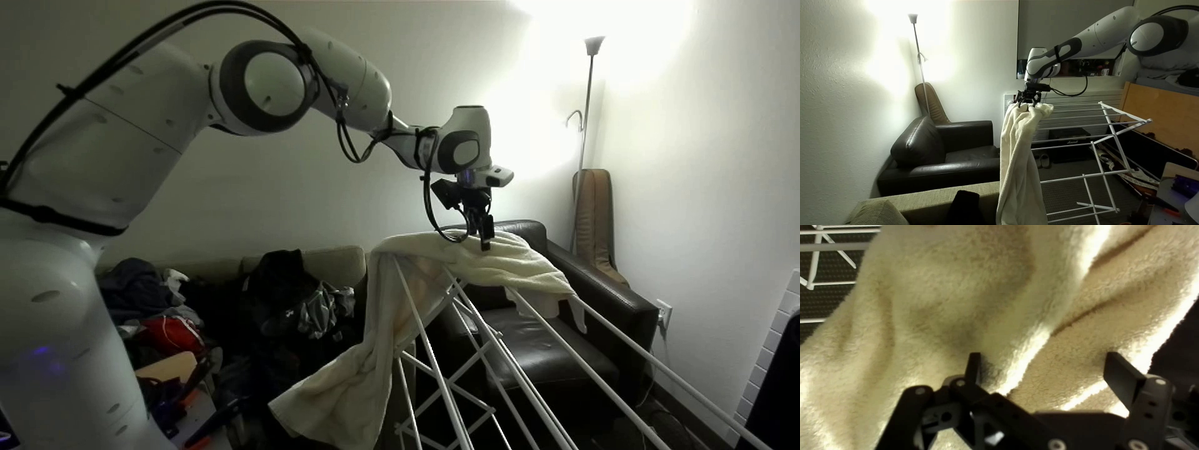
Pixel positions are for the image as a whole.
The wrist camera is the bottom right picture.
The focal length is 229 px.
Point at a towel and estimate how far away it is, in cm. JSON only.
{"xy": [931, 303], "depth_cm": 14.0}
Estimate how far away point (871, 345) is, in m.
0.16
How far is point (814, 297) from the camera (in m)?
1.12
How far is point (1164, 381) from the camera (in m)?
0.12
